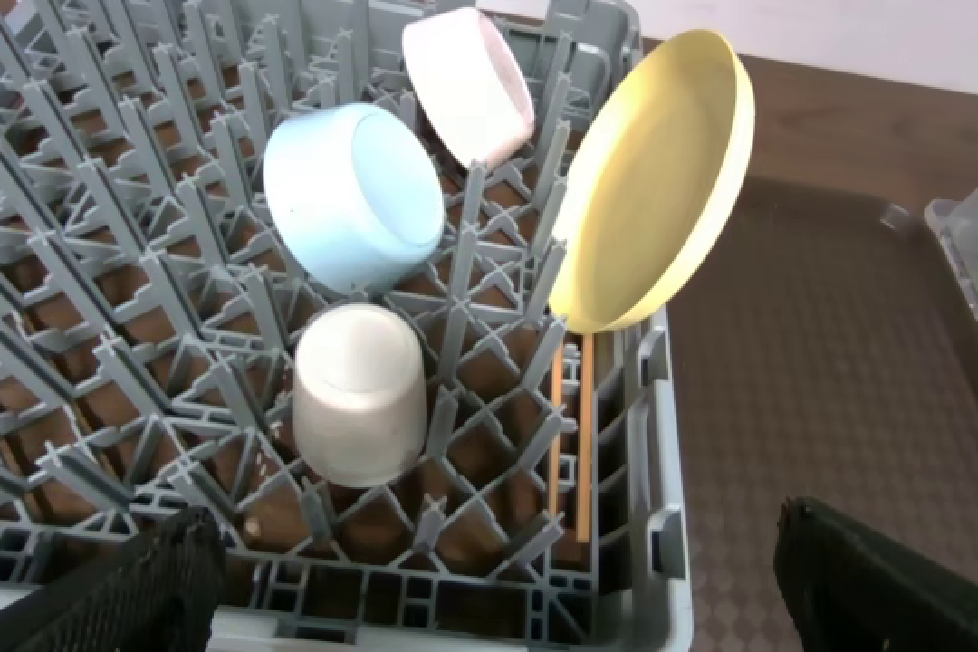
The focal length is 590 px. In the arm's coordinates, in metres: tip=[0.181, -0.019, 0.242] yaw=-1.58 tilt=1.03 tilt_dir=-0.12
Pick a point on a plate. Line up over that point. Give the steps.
Plate: pixel (654, 178)
Going straight down, the gripper lands at: (401, 643)
Offset right in the picture ≈ 0.129 m
Offset up in the picture ≈ 0.252 m
Picture right, in the arm's axes = (cos(yaw), sin(yaw)) = (cos(-1.58), sin(-1.58)) = (-0.009, -1.000)
Picture up, in the arm's axes = (-sin(yaw), cos(yaw)) = (1.000, -0.009)
Move = offset right * picture right + offset up * picture up = 0.129 * (-0.009, -1.000) + 0.252 * (1.000, -0.009) = (0.251, -0.131) m
New position = tip + move = (0.181, -0.019) + (0.251, -0.131) = (0.432, -0.150) m
Distance to move = sqrt(0.251^2 + (-0.131)^2) = 0.283 m
Lined up already (within 0.02 m)? 0.283 >= 0.02, so no
